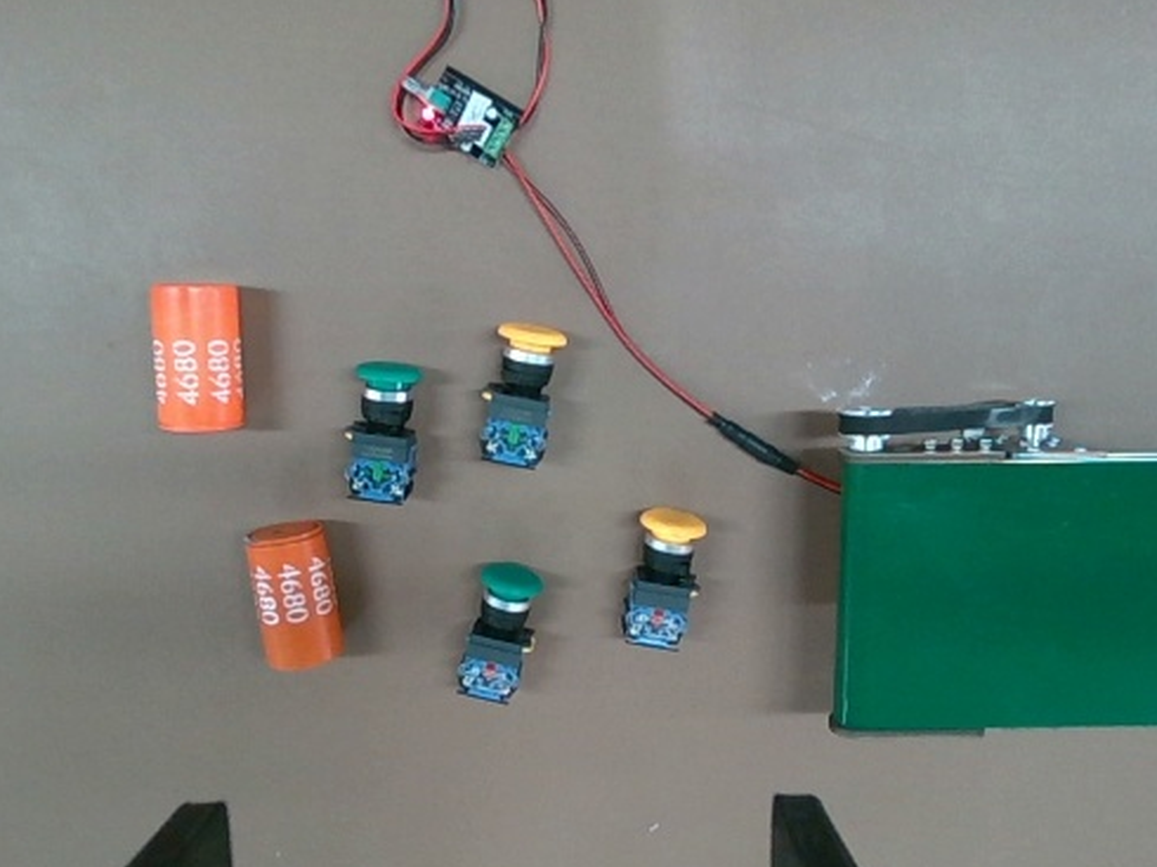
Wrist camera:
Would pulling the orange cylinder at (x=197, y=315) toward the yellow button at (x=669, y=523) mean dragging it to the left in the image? no
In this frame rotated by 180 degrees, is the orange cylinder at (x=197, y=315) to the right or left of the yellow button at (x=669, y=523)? right
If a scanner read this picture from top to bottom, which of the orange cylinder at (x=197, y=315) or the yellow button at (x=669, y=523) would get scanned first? the orange cylinder
